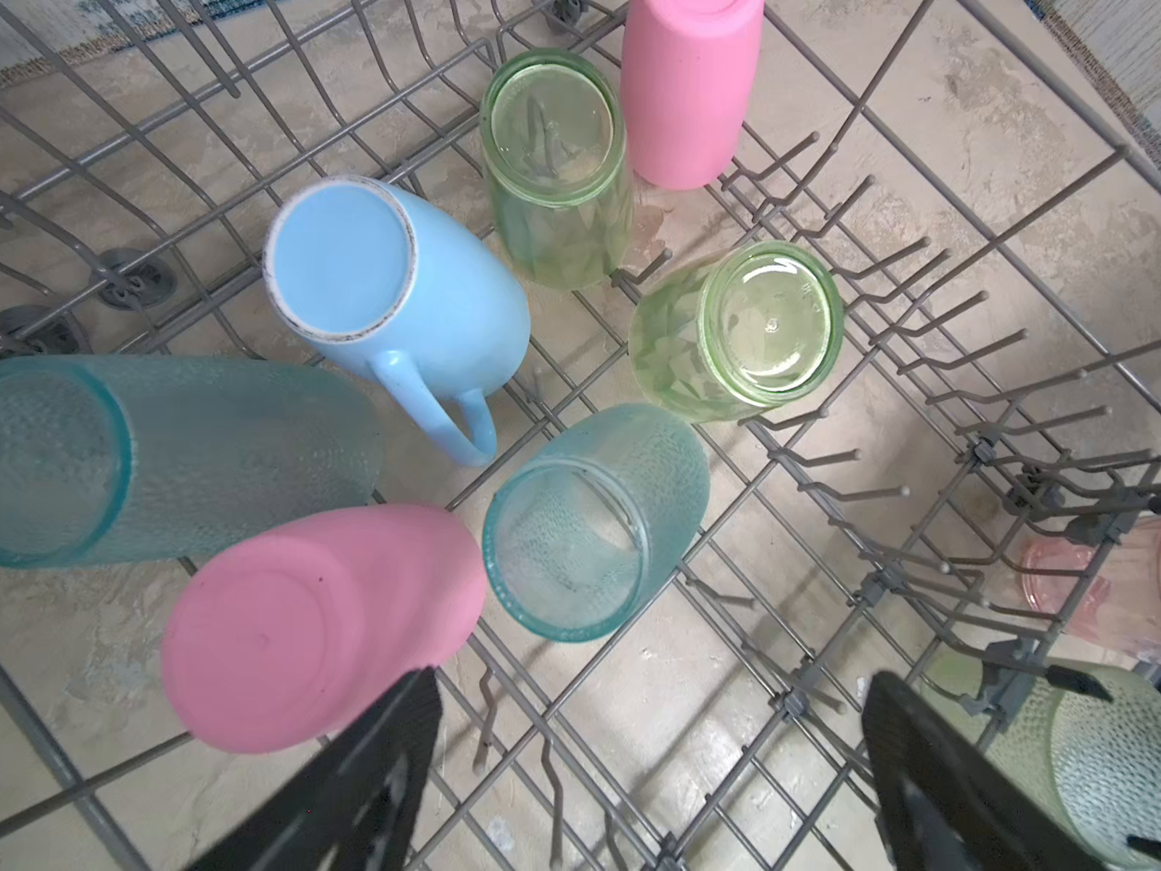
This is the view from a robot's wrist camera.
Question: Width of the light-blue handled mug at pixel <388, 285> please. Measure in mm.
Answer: 68

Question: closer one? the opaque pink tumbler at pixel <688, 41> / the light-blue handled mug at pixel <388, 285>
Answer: light-blue handled mug

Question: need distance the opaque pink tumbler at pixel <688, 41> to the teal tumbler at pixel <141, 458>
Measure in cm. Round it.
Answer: 25

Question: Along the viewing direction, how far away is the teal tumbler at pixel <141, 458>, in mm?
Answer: 144

